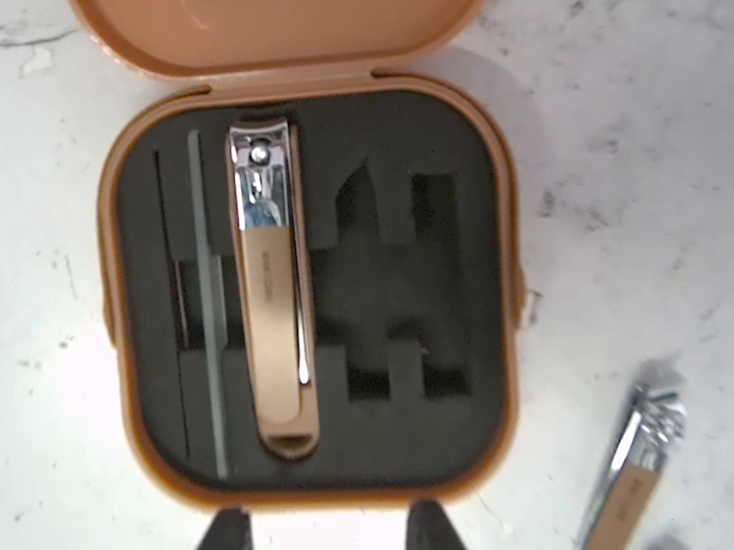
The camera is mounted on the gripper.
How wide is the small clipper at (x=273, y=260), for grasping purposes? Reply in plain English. Approximately 1.8 cm.
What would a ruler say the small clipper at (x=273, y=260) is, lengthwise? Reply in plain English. Roughly 8.8 cm.
